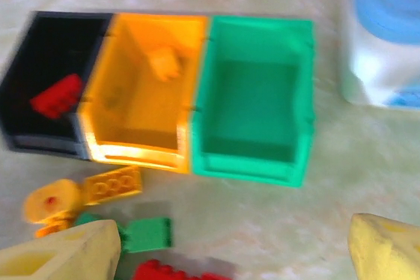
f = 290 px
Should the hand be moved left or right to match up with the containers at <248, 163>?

Right.

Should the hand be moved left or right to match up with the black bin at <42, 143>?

Left.

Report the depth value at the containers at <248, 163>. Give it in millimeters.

309 millimetres.

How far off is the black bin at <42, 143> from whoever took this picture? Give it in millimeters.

352 millimetres.

